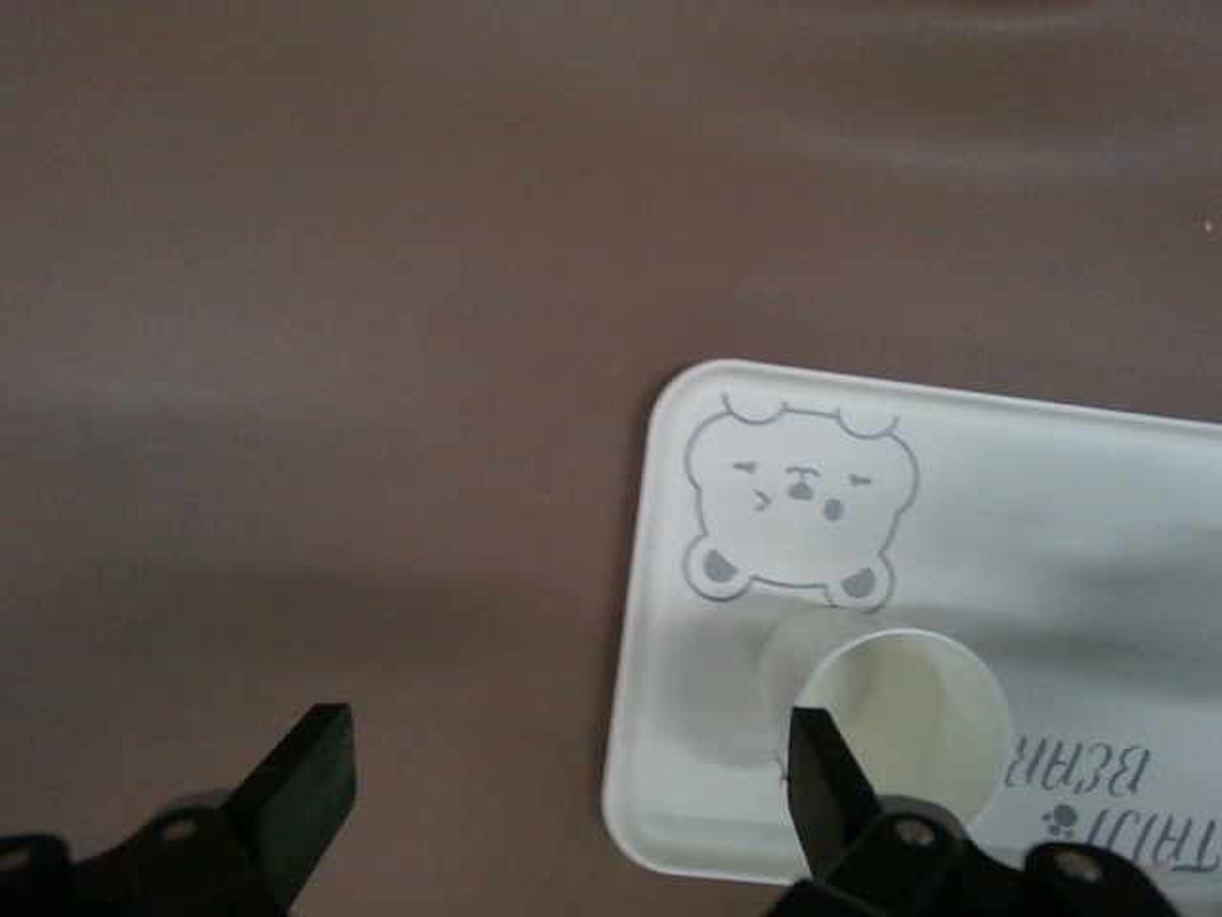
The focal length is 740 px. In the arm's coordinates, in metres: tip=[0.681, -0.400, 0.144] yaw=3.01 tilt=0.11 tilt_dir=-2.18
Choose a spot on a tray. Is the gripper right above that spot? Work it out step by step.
Tray: at (993, 497)
Spot straight below the gripper: (576, 614)
Error right in the picture ≈ 0.185 m
Error up in the picture ≈ 0.046 m
Picture right, in the arm's axes = (cos(yaw), sin(yaw)) = (cos(3.01), sin(3.01)) = (-0.991, 0.131)
Picture up, in the arm's axes = (-sin(yaw), cos(yaw)) = (-0.131, -0.991)
Move = error right × picture right + error up × picture up = 0.185 × (-0.991, 0.131) + 0.046 × (-0.131, -0.991) = (-0.189, -0.021) m
Goal = tip + move = (0.681, -0.400) + (-0.189, -0.021) = (0.492, -0.421) m
Distance to move = √((-0.189)² + (-0.021)²) = 0.190 m
Lined up (within 0.02 m)? 0.190 ≥ 0.02, so no
